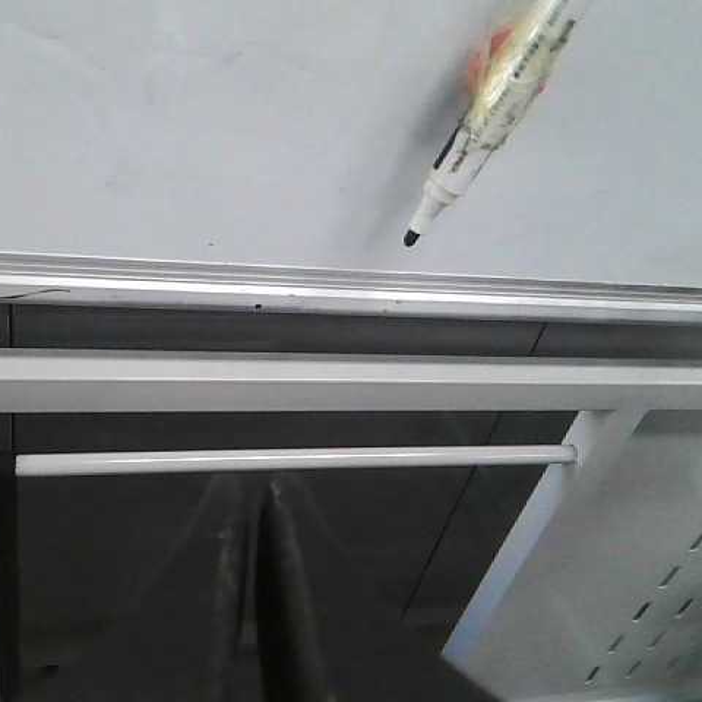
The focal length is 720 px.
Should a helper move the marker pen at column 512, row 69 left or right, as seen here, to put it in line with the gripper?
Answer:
left
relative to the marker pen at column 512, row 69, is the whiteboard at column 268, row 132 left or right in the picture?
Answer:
left
